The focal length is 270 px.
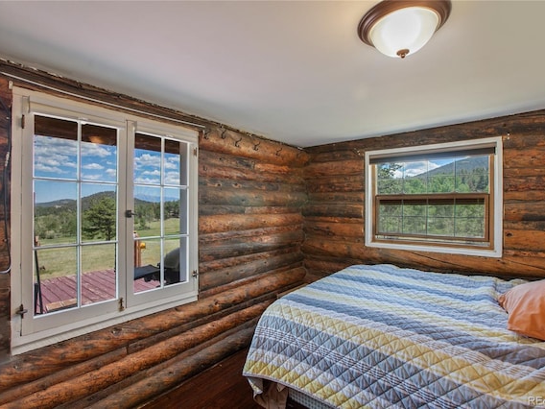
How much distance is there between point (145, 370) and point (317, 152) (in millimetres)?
3201

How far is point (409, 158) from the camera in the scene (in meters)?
3.24

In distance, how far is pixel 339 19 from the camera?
4.11 feet

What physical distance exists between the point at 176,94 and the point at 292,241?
248cm

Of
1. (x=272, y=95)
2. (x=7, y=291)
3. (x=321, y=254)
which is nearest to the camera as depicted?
(x=7, y=291)

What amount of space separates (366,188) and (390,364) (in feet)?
7.74

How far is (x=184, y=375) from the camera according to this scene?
2.37 m

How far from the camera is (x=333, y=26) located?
4.27 feet

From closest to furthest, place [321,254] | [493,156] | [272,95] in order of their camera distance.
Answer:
[272,95], [493,156], [321,254]

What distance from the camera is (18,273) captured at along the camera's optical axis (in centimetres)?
167

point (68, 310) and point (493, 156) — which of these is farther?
point (493, 156)

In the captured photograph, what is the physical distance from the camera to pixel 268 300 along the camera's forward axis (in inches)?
135

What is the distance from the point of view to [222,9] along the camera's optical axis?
3.93 ft

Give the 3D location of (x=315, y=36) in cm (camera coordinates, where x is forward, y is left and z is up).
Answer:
(138, -22, 86)

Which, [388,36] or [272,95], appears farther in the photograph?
[272,95]

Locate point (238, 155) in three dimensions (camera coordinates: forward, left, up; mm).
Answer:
(3069, 377, 556)

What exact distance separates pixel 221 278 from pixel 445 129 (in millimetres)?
2939

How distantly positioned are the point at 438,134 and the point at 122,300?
11.4ft

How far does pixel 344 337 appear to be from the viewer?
1701mm

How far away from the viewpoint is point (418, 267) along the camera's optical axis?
3.11 meters

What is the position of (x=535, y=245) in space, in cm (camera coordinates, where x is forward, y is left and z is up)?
(246, -250, -39)

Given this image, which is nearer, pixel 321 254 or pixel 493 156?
pixel 493 156

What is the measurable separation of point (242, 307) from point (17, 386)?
1.82 meters
